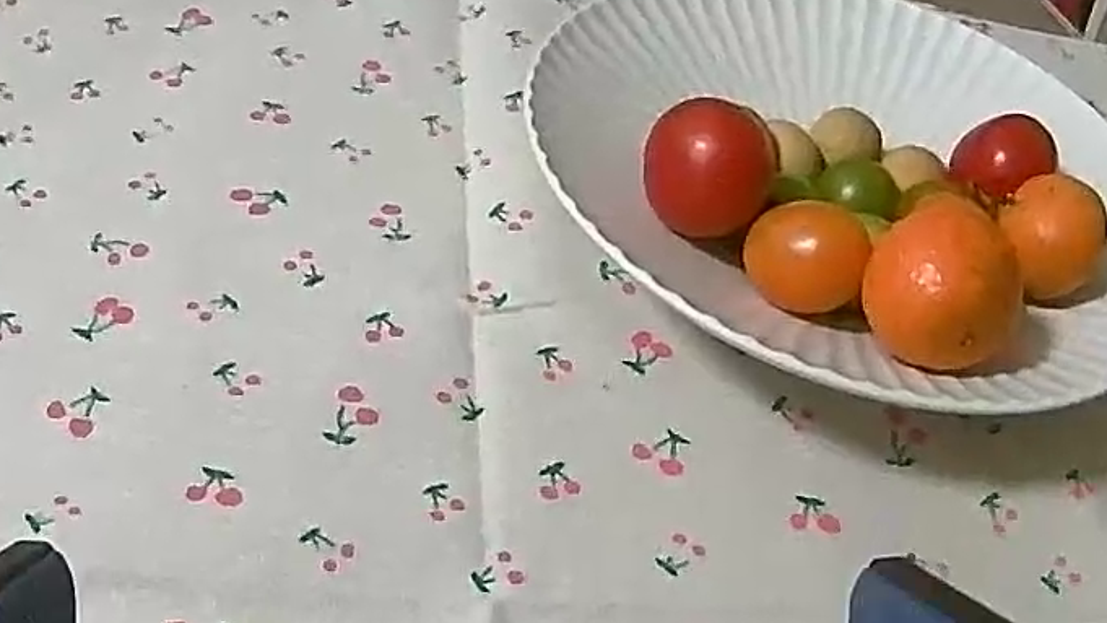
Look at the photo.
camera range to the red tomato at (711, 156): 32.1 centimeters.
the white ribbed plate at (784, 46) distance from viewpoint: 41.7 centimeters.
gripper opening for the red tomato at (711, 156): 3.6 centimeters.
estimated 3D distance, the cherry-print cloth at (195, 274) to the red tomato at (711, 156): 14.9 centimeters.
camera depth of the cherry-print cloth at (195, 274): 34.4 centimeters.
